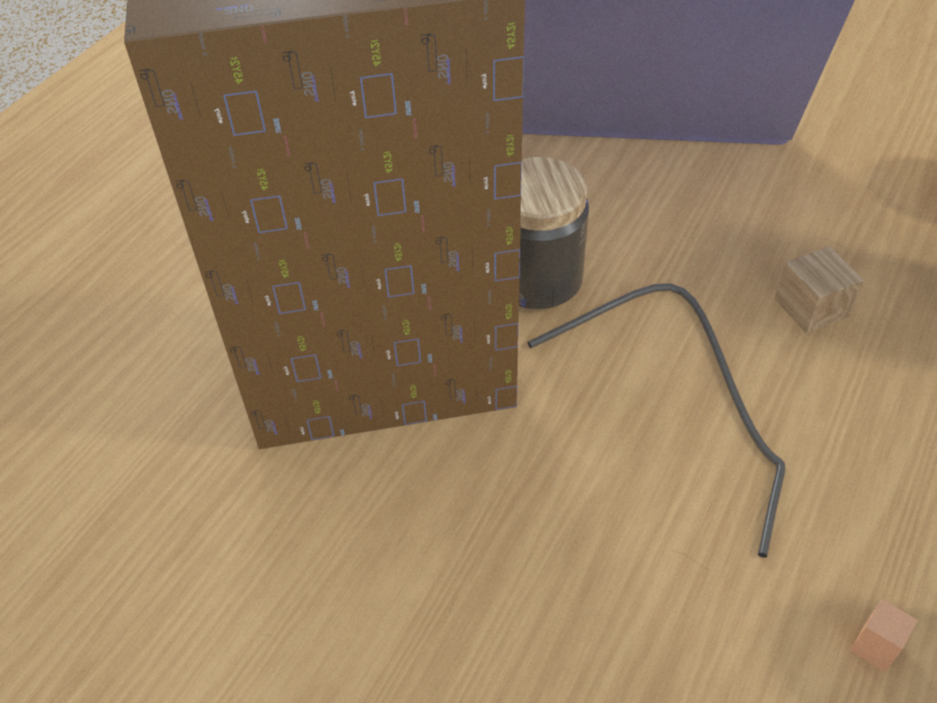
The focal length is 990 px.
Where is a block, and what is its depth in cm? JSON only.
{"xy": [884, 635], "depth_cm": 53.8}
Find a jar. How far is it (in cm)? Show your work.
Pixel: (551, 232)
Edges: (553, 306), (555, 159)
Span in pixels = sqrt((555 - 553)^2 + (306 - 159)^2) = 147 px
Physical span ≈ 10.7 cm
Depth = focal length * physical span / span in pixels = 990 * 10.7 / 147 = 72.1 cm
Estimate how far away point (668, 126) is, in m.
0.85
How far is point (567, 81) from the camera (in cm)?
80.1
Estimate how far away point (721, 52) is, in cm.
75.1
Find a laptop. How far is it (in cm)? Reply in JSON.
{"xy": [675, 67], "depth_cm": 77.2}
